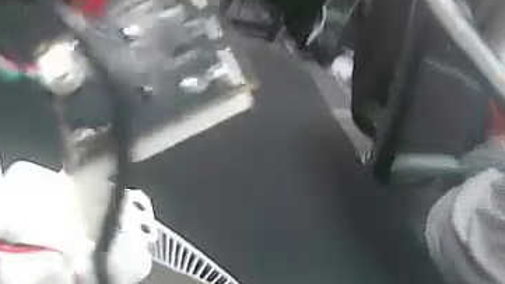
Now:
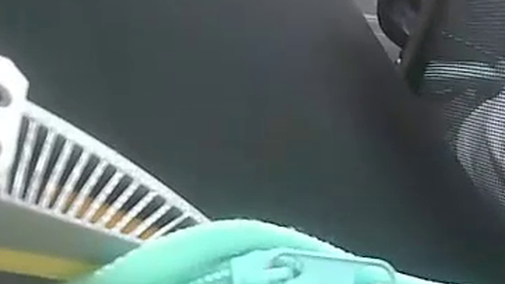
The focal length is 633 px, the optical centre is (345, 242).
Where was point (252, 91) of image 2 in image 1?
[239, 184]
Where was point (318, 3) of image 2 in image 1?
[297, 107]
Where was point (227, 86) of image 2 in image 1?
[217, 180]
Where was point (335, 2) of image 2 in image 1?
[312, 106]
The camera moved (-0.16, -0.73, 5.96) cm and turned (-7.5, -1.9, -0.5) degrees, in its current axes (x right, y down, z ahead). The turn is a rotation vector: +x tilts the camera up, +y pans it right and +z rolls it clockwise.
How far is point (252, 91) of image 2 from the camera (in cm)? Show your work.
In image 1: (239, 184)
Lens distortion: small
Without the rotation = (239, 184) rotated by (7.5, 1.9, 0.5) degrees = (259, 99)
Disparity in y = 99 - 91 = 8 px, too small to triangulate
Estimated depth ≈ 52.1 cm
